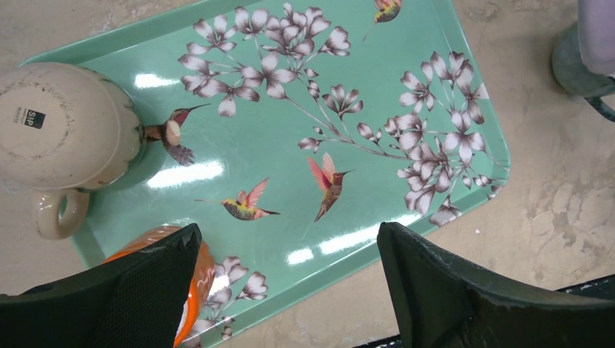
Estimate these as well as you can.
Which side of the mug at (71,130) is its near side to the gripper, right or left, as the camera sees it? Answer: right
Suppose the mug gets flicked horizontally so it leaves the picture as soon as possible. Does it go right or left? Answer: left
